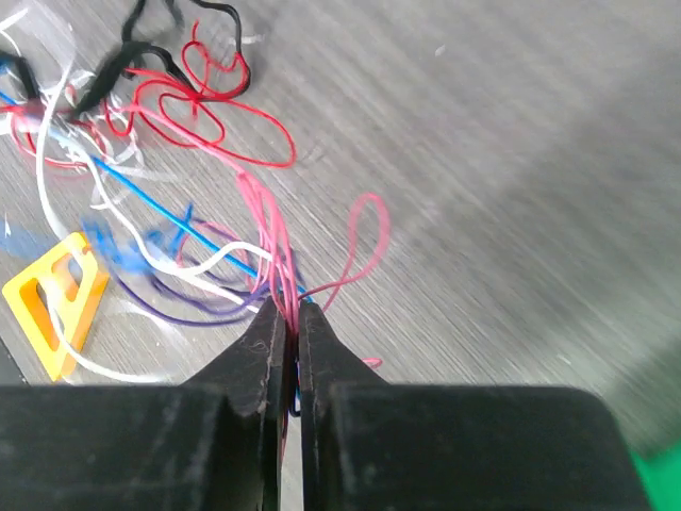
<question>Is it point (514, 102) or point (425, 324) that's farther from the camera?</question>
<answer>Looks like point (425, 324).</answer>
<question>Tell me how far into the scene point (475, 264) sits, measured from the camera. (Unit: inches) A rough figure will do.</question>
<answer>The camera is 9 inches from point (475, 264).</answer>
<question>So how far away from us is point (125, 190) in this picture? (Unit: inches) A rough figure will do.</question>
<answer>13 inches.</answer>
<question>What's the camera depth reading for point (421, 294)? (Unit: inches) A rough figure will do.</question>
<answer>It's about 10 inches away.</answer>
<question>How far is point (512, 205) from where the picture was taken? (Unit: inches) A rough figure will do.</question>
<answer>I'd estimate 9 inches.</answer>
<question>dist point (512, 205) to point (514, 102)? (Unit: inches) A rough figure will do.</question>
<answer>Just about 2 inches.</answer>
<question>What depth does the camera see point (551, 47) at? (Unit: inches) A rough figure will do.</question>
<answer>It's roughly 8 inches from the lens.</answer>
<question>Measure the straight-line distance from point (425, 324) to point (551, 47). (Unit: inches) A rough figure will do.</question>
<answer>Straight line: 5 inches.</answer>
